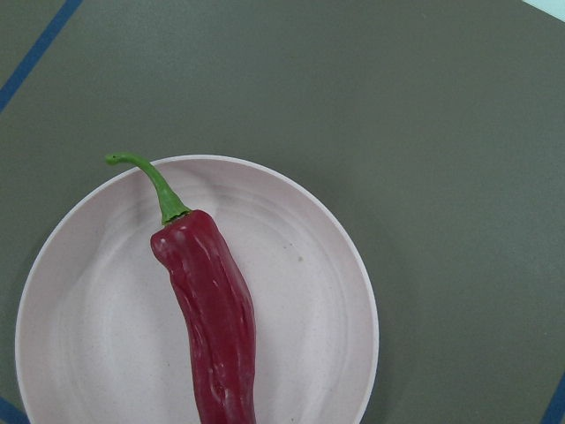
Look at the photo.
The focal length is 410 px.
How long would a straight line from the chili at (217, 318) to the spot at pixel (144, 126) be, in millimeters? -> 138 mm.
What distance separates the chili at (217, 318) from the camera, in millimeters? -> 209 mm.
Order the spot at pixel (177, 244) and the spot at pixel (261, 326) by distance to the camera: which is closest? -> The spot at pixel (177, 244).
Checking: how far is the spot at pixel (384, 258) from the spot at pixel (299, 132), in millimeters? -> 96 mm.
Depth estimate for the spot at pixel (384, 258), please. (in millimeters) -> 252 mm.
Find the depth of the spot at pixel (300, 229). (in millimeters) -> 243 mm.
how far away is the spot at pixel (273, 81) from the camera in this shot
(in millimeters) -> 271 mm.
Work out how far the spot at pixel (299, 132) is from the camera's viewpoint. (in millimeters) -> 265 mm.
